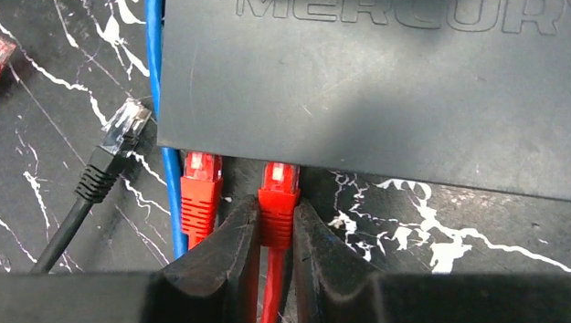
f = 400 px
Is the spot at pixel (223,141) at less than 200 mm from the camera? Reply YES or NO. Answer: YES
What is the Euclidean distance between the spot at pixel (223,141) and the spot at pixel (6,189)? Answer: 12.4 cm
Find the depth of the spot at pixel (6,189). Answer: 18.2 cm
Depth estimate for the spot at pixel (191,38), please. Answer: 12.4 cm
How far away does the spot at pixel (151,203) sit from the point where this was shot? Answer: 16.6 cm
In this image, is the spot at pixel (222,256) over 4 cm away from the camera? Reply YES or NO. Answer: YES
